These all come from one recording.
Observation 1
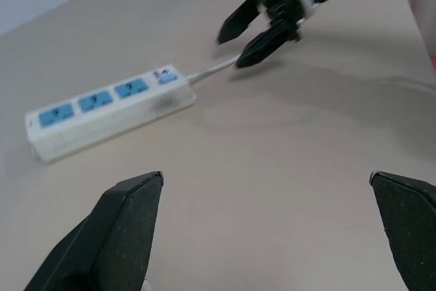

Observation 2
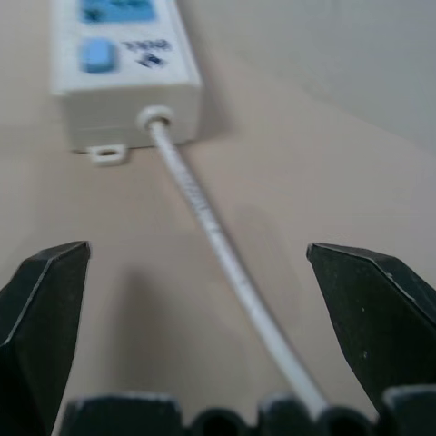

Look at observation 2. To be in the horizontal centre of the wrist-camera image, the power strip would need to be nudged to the right.
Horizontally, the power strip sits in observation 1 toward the left.
